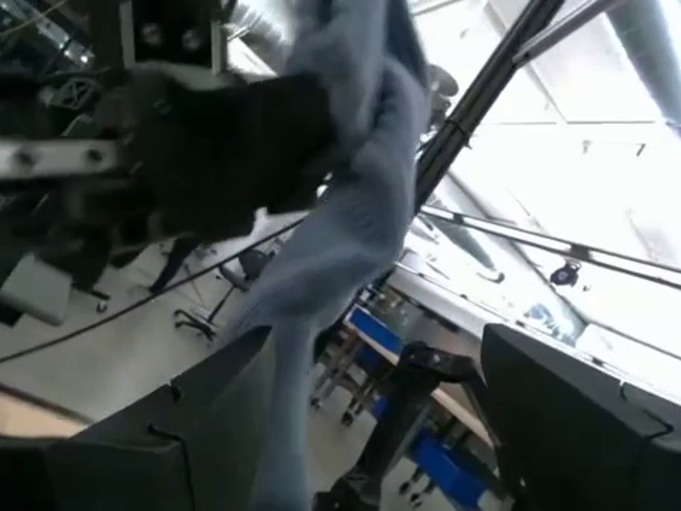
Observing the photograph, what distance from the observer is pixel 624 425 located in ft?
0.20

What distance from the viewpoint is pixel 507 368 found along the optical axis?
0.304ft

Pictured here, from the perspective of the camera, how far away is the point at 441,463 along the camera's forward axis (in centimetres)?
378.6

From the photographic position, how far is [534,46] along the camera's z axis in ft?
2.11

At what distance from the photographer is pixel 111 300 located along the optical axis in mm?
3666

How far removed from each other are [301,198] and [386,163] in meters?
0.04

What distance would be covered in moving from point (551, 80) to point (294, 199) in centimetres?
343.3

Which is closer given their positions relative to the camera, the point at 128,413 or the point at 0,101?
the point at 128,413

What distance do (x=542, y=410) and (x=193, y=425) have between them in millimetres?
58

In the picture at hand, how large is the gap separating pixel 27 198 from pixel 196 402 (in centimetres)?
11.7

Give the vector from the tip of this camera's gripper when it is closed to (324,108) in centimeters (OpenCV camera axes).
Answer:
(-1.3, -6.5, 3.2)

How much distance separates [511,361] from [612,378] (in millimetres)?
19

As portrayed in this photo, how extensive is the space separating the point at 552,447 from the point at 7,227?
6.22 inches

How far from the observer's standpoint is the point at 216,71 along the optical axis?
217mm

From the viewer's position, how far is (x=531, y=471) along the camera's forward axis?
0.277 ft

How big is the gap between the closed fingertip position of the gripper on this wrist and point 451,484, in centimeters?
414.9

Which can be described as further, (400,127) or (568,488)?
(400,127)

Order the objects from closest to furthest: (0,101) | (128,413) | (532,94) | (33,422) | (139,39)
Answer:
(128,413) < (0,101) < (139,39) < (33,422) < (532,94)

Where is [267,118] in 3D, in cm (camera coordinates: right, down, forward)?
(-2.4, -4.4, 14.8)

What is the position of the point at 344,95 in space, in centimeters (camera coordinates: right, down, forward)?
(0.1, -4.8, 13.9)

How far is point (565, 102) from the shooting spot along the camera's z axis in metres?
3.15

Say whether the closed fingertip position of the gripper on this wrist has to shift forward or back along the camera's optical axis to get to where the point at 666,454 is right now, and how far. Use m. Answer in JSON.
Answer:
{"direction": "back", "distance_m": 0.055}

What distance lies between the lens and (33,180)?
141 mm

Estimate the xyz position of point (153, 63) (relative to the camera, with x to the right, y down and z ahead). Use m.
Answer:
(-0.082, -0.084, 0.199)

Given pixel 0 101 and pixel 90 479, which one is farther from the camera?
pixel 0 101

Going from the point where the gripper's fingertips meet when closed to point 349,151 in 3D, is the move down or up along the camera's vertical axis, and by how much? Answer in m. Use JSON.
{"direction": "up", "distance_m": 0.054}

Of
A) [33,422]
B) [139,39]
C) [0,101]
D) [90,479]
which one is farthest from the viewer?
[33,422]
